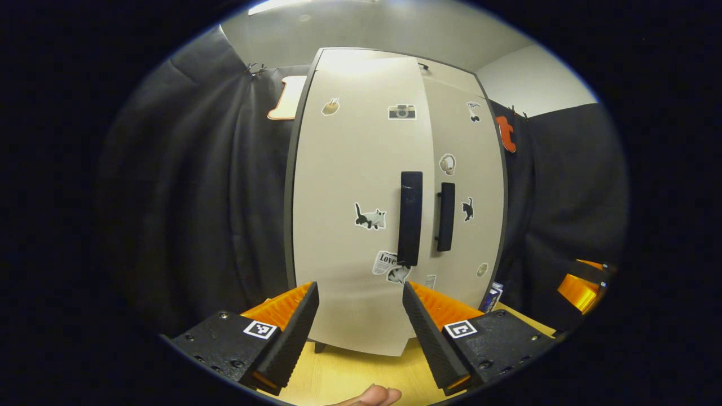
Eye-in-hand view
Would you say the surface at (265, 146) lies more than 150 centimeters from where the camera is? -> No.
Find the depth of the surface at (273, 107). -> 60.1 centimeters.
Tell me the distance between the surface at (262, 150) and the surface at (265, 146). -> 2.4 centimeters.
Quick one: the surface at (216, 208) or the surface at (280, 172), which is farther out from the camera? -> The surface at (280, 172).
